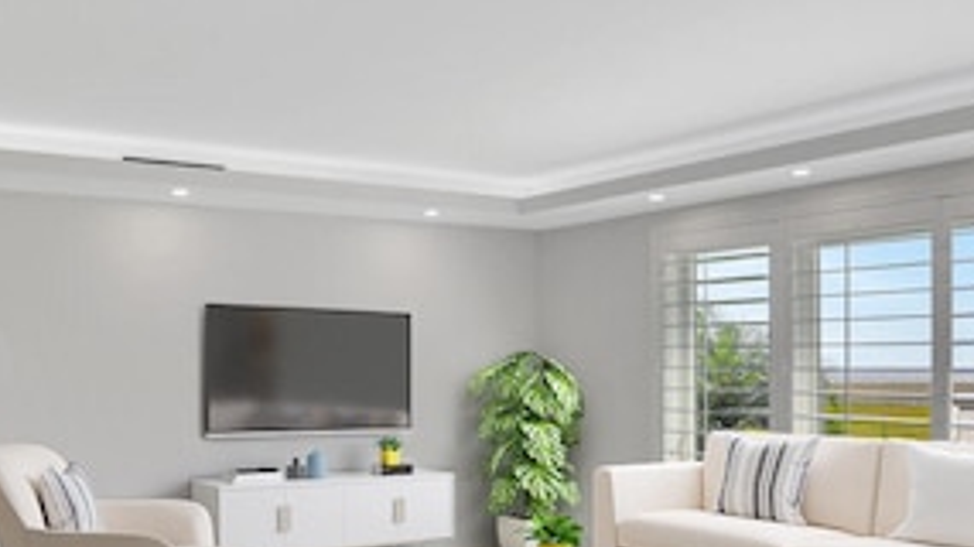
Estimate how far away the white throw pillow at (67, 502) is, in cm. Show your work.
Endpoints: (67, 462), (67, 532)
Real size: about 27.8 cm
Apparent size = 532 - 462 = 70 px
Focal length: about 1090 px
Distance = focal length * real size / apparent size = 1090 * 27.8 / 70 = 432.9 cm
